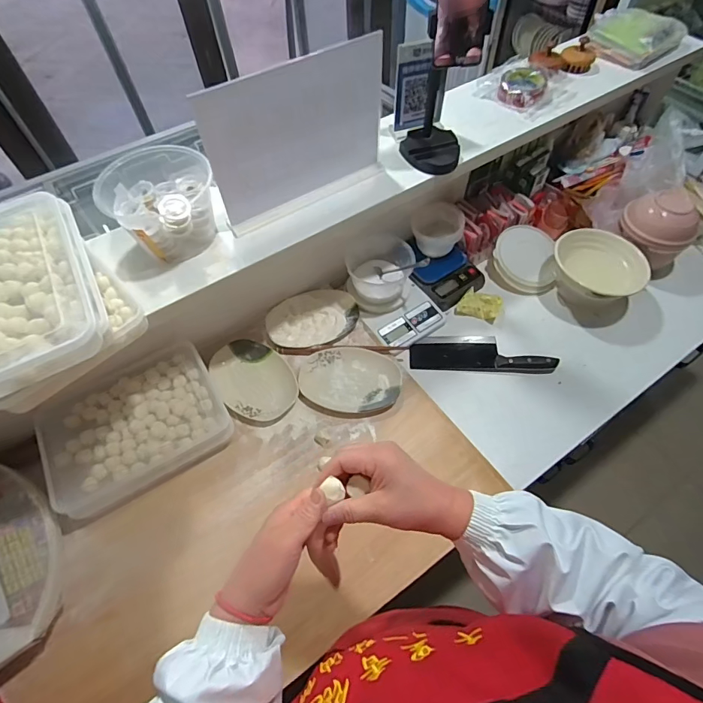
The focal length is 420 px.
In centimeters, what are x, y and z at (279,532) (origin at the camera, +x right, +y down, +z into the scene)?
(-6.5, 16.1, 37.7)

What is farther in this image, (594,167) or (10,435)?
(594,167)

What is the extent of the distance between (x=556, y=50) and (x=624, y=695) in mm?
1132

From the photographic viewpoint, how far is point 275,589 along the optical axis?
0.366 m

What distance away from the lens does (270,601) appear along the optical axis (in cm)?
36.5

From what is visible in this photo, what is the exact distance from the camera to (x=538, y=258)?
1091mm

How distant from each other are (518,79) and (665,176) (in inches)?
16.47

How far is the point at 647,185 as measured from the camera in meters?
0.985

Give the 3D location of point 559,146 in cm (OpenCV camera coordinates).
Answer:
(52.7, -52.1, 106.9)

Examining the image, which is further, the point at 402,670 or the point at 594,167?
the point at 594,167

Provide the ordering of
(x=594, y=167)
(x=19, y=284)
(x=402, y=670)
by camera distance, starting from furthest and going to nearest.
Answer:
(x=594, y=167) > (x=19, y=284) > (x=402, y=670)

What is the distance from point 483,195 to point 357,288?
0.421 metres

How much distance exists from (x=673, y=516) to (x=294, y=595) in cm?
181.6

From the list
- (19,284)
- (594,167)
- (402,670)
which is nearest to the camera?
(402,670)

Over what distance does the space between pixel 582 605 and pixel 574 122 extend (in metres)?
1.140

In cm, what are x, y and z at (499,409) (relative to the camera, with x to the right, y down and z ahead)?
(29.5, 11.6, 84.0)

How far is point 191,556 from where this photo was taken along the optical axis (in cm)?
68.3

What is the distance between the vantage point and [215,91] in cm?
54.2

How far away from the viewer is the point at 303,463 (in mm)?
756

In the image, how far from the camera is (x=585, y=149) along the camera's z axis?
1.071 metres

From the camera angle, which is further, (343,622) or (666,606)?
(343,622)

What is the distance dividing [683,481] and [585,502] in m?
0.386

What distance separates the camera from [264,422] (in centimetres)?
79.8
